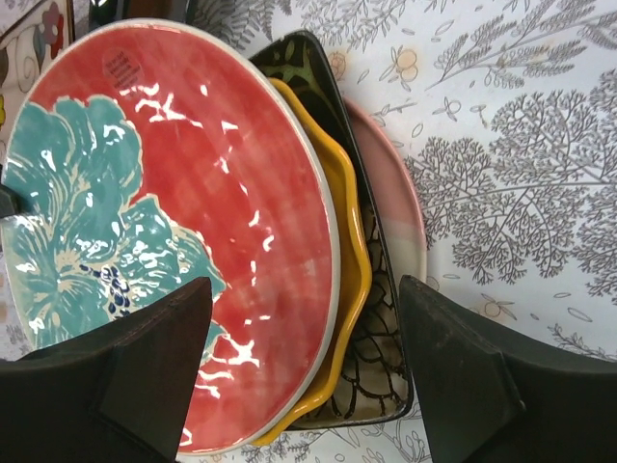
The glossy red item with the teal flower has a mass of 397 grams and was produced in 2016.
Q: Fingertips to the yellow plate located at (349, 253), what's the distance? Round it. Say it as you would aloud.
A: One inch
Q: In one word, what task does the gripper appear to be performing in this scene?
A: Grasping
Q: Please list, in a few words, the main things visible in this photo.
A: Stacked plates, patterned surface, black gripper fingers
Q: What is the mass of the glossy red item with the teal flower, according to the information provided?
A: Its mass is 397 grams.
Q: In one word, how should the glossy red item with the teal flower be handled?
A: Gently
